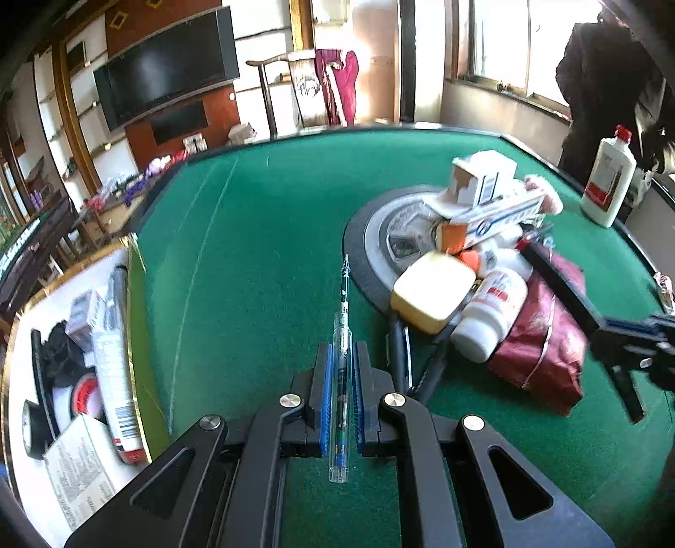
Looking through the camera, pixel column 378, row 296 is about 19.8 centimeters away.
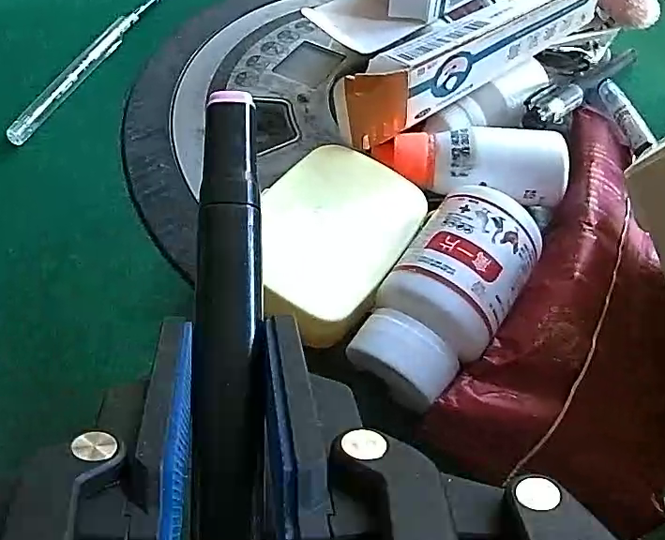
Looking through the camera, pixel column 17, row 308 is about 16.9 centimeters away.
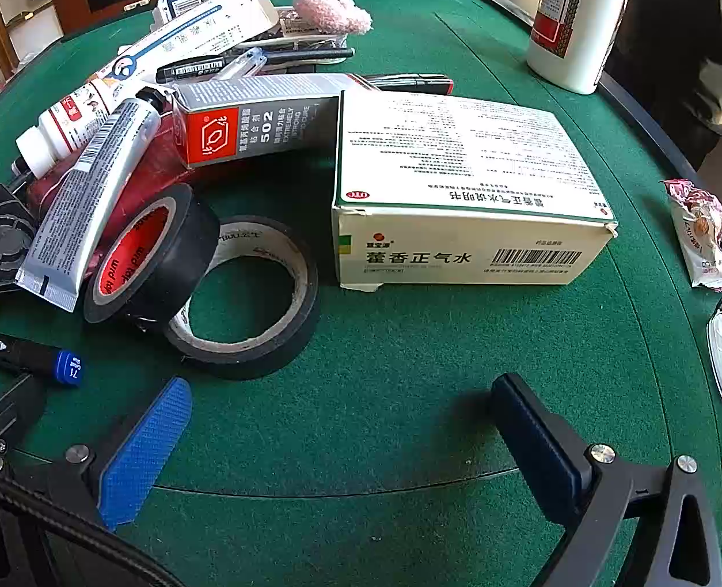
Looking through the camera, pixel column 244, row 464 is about 10.3 centimeters away.
